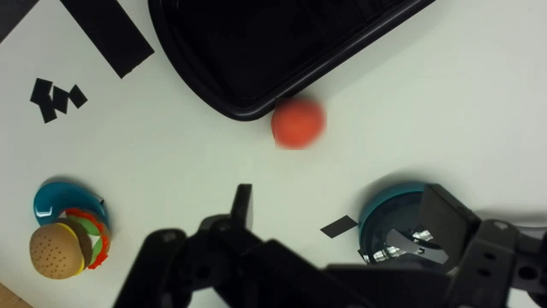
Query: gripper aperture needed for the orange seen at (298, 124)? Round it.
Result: 5 cm
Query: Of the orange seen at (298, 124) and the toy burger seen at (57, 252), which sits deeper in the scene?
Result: The toy burger
